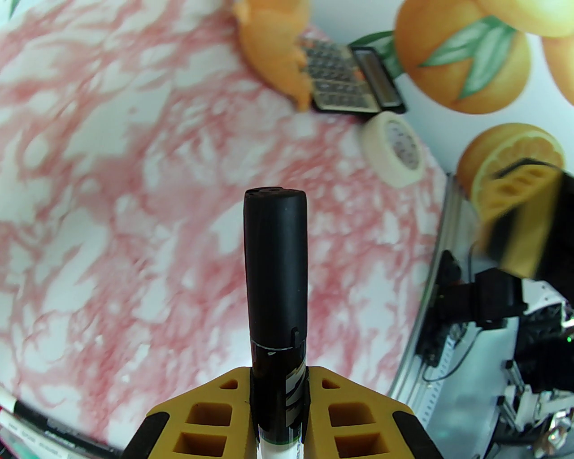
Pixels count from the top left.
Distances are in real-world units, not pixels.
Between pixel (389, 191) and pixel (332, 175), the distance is 11.2 cm.
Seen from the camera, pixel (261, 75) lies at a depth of 34.2 cm.
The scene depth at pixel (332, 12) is 44.6 cm.
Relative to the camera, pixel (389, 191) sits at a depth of 41.9 cm.
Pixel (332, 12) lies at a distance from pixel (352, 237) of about 42.9 cm.
